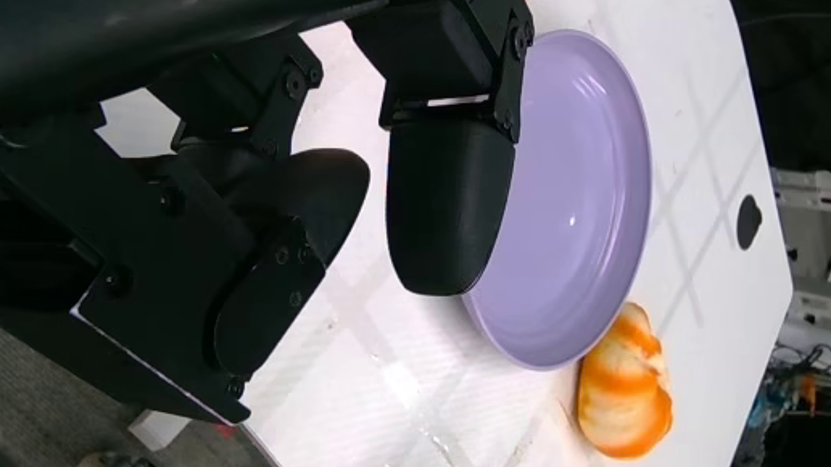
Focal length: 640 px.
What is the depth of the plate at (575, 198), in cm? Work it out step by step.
Real span ~ 20.5 cm
Edges: (529, 368), (611, 52)
Span in pixels = sqrt((611 - 529)**2 + (368 - 52)**2) = 326 px
Depth = focal length * real span / span in pixels = 640 * 20.5 / 326 = 40.2 cm
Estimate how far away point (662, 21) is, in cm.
50.8
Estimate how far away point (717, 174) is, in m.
0.61
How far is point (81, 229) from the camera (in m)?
0.07
